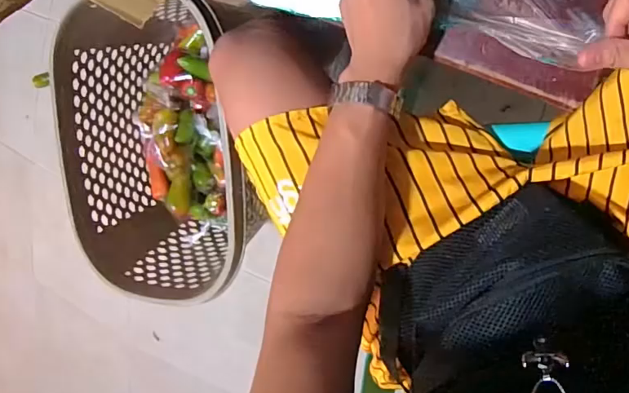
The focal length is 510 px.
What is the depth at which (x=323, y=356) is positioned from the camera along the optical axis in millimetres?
356

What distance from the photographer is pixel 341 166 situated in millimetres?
408

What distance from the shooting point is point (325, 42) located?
0.540 meters

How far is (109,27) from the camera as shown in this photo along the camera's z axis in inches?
29.52

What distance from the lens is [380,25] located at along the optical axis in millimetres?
421

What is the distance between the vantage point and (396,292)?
0.447m

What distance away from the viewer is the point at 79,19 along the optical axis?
0.669 metres
